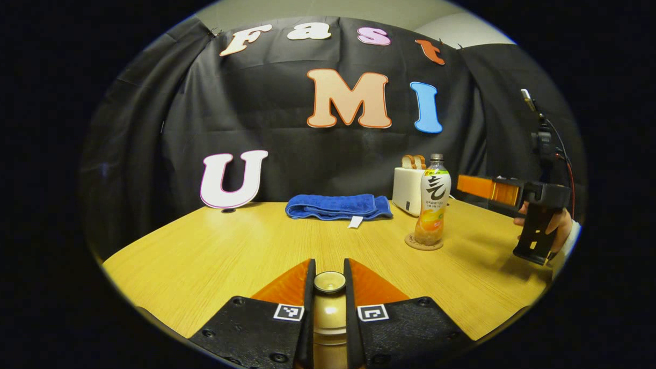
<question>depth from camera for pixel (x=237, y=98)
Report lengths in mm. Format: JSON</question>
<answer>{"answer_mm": 612}</answer>
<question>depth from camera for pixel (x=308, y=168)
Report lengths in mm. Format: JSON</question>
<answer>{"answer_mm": 677}</answer>
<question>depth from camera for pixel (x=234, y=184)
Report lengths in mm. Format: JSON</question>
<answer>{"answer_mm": 677}</answer>
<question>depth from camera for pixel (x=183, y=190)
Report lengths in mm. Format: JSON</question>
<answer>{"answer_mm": 571}</answer>
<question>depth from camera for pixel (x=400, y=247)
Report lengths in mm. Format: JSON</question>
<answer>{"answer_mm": 294}</answer>
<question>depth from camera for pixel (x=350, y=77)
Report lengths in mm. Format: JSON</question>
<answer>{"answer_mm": 602}</answer>
